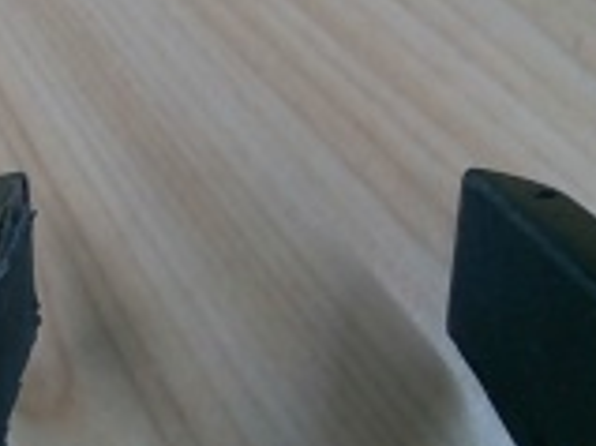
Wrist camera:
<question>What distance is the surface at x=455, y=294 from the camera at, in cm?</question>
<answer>9.6 cm</answer>
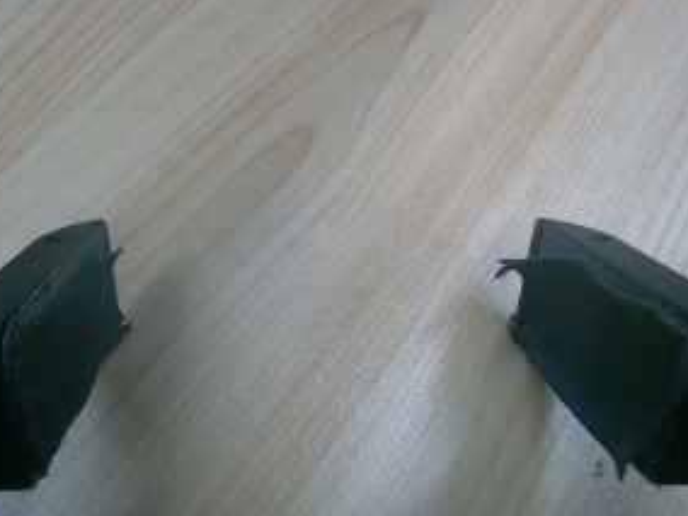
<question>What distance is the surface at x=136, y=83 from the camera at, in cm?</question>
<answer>12.3 cm</answer>
